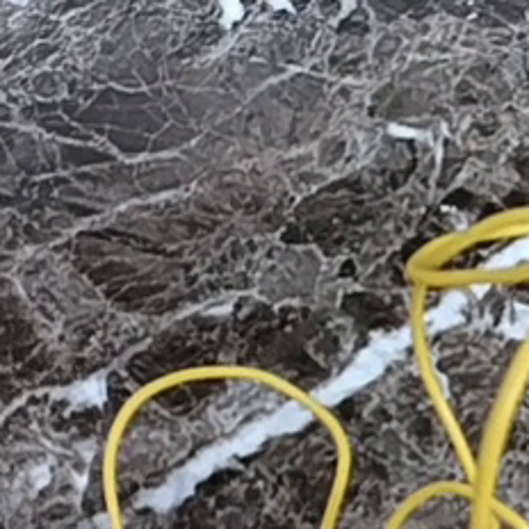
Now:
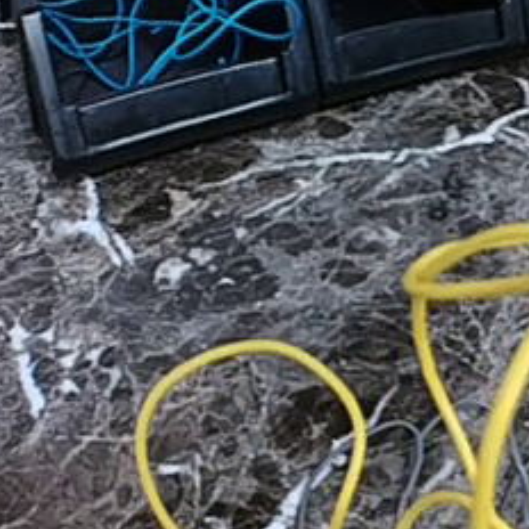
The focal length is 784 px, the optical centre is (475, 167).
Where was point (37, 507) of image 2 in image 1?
[201, 139]
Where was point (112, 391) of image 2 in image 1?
[341, 21]
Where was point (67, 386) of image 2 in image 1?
[279, 2]
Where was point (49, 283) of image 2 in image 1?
out of view
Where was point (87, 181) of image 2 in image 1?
out of view
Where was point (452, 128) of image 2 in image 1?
out of view
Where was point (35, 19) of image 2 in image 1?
out of view
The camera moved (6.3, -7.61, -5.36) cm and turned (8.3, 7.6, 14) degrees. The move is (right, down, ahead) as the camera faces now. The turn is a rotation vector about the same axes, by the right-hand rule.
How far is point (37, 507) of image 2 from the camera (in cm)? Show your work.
In image 1: (201, 139)
Lens distortion: too large to triangulate
Depth ~ 21.2 cm
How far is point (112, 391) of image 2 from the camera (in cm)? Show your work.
In image 1: (341, 21)
Lens distortion: too large to triangulate
Depth ~ 25.0 cm
